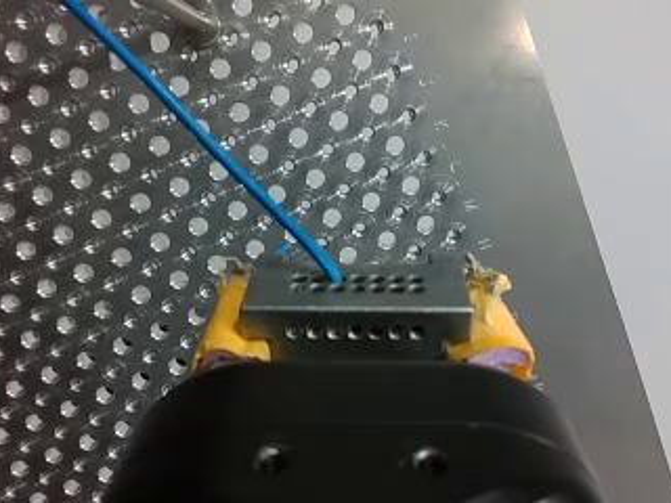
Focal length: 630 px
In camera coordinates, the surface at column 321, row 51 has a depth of 31.3 cm.
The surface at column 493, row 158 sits 32.1 cm from the camera.
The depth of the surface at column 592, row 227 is 34.8 cm.
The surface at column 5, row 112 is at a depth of 32.2 cm.
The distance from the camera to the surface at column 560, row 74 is 33.2 cm.
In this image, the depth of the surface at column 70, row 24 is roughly 31.3 cm.
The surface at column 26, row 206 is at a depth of 33.1 cm.
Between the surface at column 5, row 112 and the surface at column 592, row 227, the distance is 31.2 cm.
